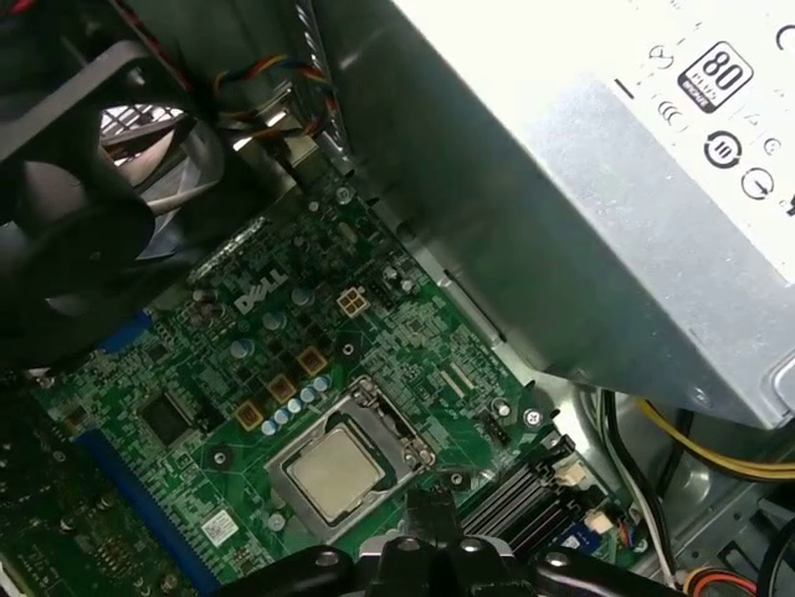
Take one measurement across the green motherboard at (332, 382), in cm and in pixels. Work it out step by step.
True size ≈ 16.0 cm
Endpoints: (165, 514), (444, 295)
Size in the image = √((444 − 165)² + (514 − 295)²) = 355 px
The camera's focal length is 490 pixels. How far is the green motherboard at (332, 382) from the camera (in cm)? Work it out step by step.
Distance = focal length × true size ÷ size in the image = 490 × 16.0 ÷ 355 = 22.1 cm
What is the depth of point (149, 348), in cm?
22.4
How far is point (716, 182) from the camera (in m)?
0.084
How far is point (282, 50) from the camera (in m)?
0.164
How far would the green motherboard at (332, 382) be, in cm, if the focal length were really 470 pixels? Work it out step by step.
Distance = focal length × true size ÷ size in the image = 470 × 16.0 ÷ 355 = 21.2 cm
